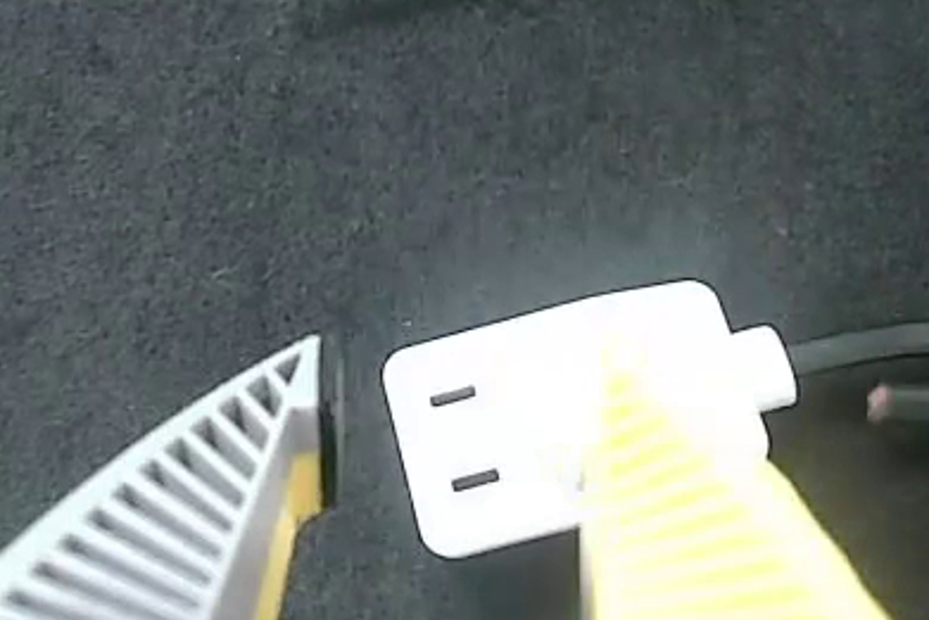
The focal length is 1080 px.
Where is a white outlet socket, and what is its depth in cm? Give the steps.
Pixel: (495, 443)
Edges: (402, 461), (787, 358)
Apparent size = √((787 − 402)² + (461 − 358)²) = 399 px
True size ≈ 5.0 cm
Distance from the camera = focal length × true size / apparent size = 1080 × 5.0 / 399 = 13.5 cm
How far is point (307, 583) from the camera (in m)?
0.160
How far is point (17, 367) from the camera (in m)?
0.175
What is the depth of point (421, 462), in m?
0.140
